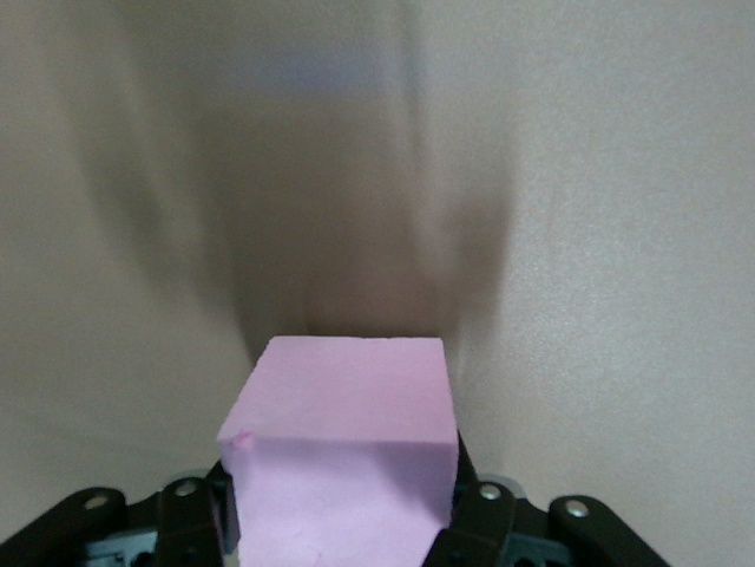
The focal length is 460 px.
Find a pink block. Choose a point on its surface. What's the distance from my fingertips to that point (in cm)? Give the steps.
Where the fingertips would meet: pixel (352, 461), depth: about 16.4 cm
Pink block: pixel (336, 437), depth: about 11.6 cm
Ahead = object depth - fingertip depth = 11.6 - 16.4 = -4.8 cm
Right of the fingertips: about -0.1 cm
Down from the fingertips: about -2.5 cm
Straight-line distance = sqrt(ahead^2 + right^2 + down^2) = sqrt((-4.8)^2 + (-0.1)^2 + (-2.5)^2) = 5.4 cm
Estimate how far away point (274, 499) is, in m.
0.121
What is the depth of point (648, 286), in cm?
15.1
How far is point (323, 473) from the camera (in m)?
0.118
